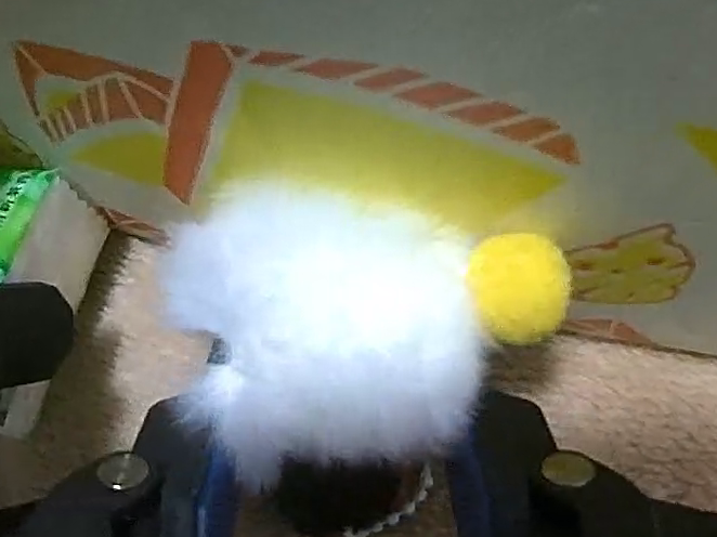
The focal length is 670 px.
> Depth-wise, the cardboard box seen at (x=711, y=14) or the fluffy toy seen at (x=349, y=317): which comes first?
cardboard box
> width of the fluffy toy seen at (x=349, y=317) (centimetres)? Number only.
4.9
